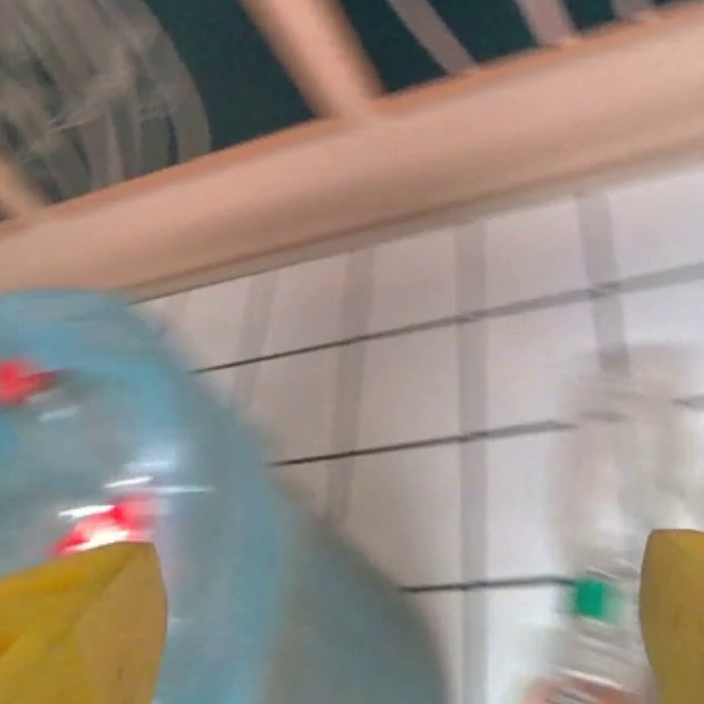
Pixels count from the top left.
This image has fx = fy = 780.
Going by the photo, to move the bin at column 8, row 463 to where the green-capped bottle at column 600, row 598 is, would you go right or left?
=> right
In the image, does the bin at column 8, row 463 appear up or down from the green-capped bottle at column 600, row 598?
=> up
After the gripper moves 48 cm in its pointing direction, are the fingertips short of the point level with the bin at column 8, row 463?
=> no
